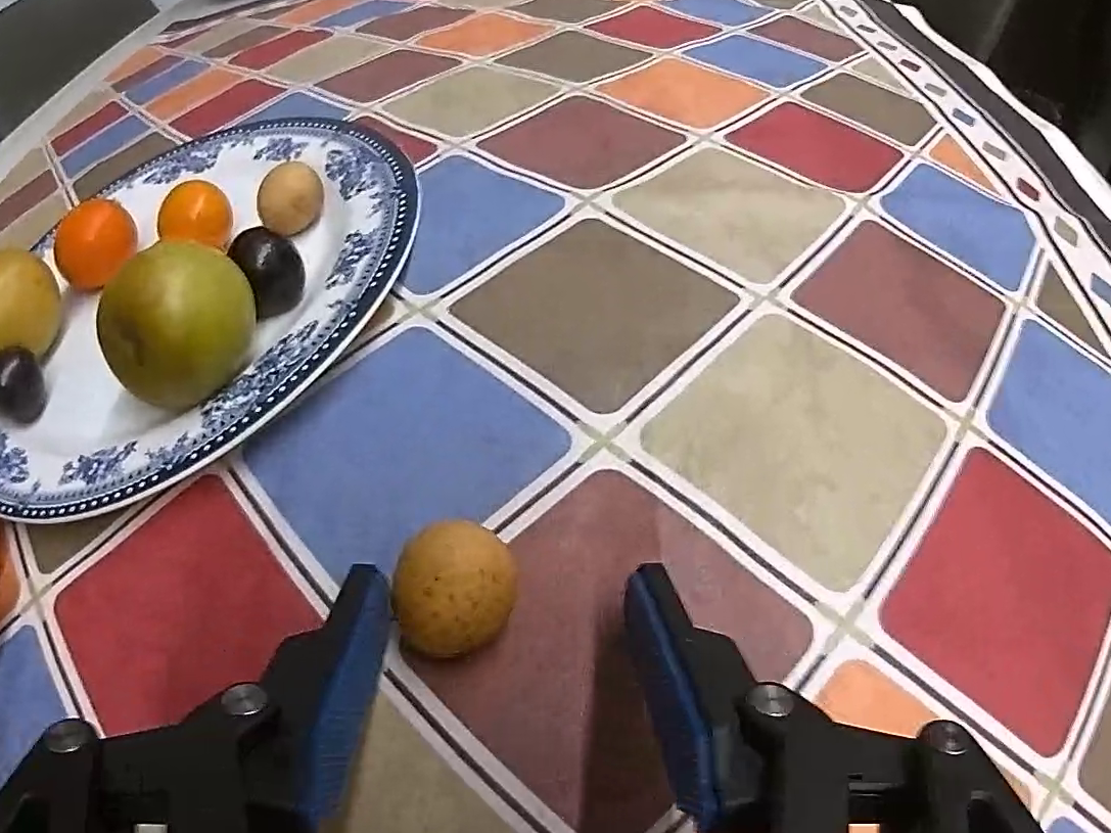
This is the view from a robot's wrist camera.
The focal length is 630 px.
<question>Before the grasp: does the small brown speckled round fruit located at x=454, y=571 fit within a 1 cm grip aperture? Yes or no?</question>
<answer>No.</answer>
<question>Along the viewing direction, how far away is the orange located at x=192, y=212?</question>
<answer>Around 20.8 cm.</answer>
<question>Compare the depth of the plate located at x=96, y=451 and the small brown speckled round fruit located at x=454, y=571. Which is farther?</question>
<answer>The plate.</answer>
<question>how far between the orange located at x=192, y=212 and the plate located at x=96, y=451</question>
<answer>Around 9.8 cm.</answer>
